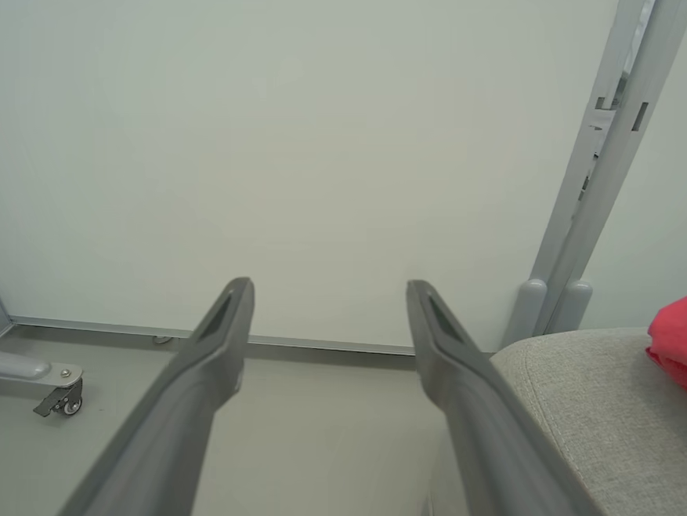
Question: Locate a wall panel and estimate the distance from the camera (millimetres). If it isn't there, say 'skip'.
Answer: (285, 135), 512 mm

